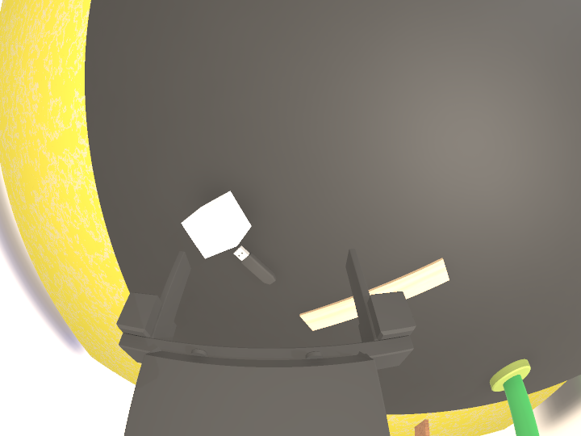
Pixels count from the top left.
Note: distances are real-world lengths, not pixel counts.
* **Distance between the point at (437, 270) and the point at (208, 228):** 22.4 cm
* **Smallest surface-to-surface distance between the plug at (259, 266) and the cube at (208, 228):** 1.5 cm
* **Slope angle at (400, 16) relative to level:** 0 degrees
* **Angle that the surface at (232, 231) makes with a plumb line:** 1 degree
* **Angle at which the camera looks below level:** 62 degrees
